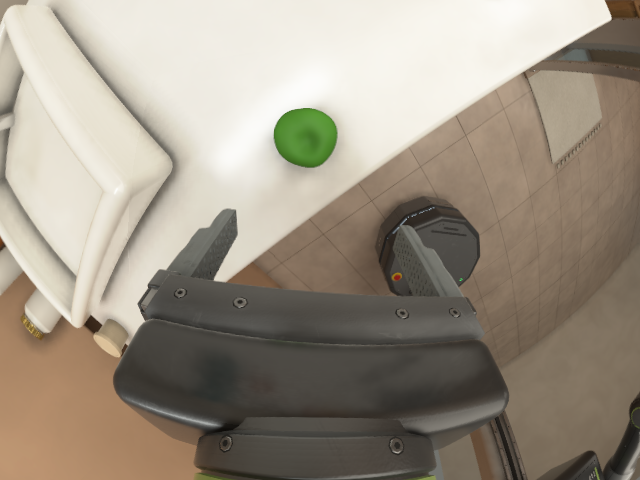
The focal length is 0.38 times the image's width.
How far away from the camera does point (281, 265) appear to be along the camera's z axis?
4.516ft

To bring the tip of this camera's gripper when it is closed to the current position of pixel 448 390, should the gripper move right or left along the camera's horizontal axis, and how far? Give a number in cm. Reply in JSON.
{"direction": "right", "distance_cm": 3.4}

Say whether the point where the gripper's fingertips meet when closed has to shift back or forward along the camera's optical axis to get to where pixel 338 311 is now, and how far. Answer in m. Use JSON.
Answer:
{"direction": "back", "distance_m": 0.093}

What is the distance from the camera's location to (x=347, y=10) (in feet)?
0.481

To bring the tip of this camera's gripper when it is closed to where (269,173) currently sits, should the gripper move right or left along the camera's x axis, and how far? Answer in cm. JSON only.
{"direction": "left", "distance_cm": 4.8}

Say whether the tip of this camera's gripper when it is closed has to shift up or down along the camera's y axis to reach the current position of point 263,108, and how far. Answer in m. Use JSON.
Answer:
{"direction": "up", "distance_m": 0.112}

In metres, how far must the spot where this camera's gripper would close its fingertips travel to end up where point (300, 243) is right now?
1.142

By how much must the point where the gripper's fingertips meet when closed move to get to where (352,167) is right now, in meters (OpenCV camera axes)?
(0.033, -0.062, 0.062)

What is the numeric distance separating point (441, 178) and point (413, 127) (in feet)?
3.482

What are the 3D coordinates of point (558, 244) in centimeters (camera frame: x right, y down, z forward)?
(194.6, 3.7, 131.4)

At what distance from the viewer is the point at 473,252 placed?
1.023 m

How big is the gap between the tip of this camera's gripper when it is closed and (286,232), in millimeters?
107

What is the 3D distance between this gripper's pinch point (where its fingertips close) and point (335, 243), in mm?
1140

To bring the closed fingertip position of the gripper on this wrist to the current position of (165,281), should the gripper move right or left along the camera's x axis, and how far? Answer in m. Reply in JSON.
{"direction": "left", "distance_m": 0.051}

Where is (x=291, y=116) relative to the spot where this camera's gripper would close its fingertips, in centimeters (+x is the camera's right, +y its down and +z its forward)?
(-2.1, -9.0, 1.1)

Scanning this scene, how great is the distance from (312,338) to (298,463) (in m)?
0.035

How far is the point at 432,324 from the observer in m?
0.068

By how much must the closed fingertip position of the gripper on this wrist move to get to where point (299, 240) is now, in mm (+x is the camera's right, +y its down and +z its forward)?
(-107, 10, 1127)

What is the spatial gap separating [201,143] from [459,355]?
10.04 inches

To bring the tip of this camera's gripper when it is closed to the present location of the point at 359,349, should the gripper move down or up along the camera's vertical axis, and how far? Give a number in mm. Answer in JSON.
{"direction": "down", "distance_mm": 36}
